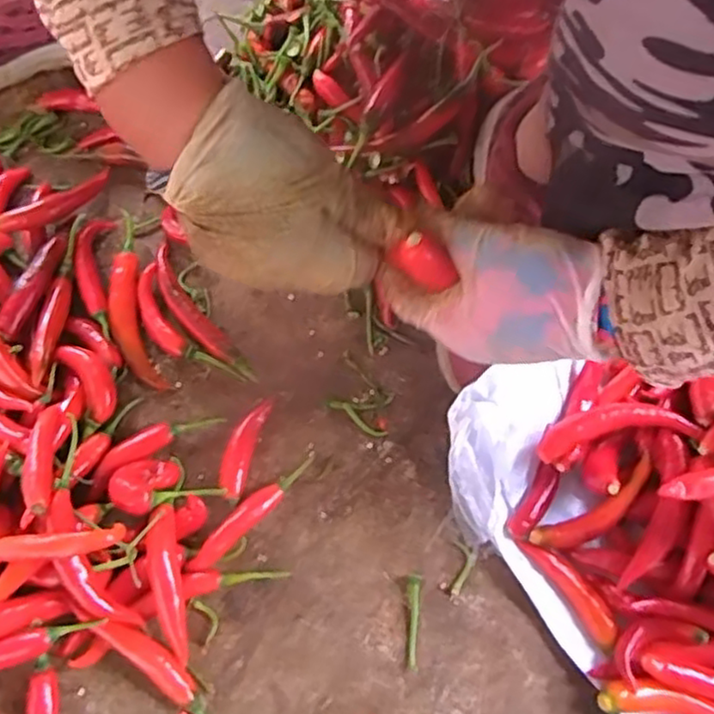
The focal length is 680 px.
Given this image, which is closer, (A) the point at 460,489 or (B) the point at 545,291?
(B) the point at 545,291

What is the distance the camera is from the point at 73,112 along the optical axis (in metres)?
0.562

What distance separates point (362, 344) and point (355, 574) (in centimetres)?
16.1

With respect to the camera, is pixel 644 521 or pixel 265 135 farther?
pixel 644 521

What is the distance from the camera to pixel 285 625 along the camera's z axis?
433mm

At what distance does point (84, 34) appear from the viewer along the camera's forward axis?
277 millimetres

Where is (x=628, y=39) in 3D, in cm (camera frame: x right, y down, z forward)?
(7.8, -9.2, 20.6)

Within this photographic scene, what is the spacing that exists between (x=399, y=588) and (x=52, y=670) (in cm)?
22.4

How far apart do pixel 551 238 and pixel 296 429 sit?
0.230 m

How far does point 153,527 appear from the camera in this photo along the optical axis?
1.366 feet

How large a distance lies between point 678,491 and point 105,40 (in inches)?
14.04

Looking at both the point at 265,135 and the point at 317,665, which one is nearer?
the point at 265,135

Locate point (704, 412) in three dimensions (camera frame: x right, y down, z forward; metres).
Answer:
(0.214, 0.035, 0.442)

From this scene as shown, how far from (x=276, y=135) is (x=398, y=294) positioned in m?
0.104

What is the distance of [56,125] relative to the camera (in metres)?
0.554

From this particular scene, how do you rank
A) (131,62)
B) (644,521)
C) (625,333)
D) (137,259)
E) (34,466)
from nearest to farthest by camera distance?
(131,62), (625,333), (34,466), (644,521), (137,259)

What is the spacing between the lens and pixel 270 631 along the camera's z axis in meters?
0.432

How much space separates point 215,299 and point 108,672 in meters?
0.266

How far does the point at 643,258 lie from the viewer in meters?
0.299

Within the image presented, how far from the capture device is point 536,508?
457mm

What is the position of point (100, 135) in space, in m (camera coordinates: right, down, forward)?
(-0.211, -0.183, 0.545)

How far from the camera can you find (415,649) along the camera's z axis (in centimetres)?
43.3

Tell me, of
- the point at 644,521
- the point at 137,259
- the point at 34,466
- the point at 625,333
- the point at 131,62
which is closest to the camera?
the point at 131,62
